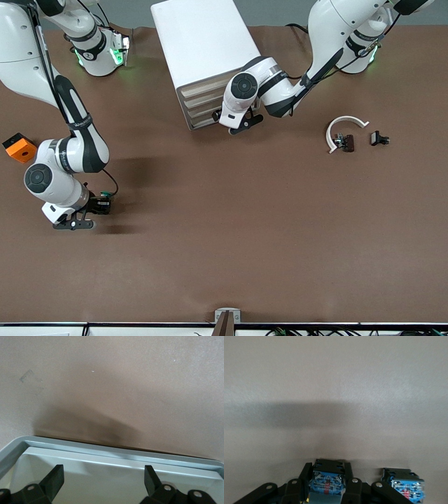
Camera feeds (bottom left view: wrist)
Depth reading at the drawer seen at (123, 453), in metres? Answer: 0.171
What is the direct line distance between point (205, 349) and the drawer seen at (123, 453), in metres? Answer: 0.138
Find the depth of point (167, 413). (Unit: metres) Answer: 0.158
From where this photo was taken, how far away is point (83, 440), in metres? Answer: 0.186
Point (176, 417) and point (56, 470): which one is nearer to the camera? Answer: point (56, 470)
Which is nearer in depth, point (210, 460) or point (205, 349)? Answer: point (205, 349)
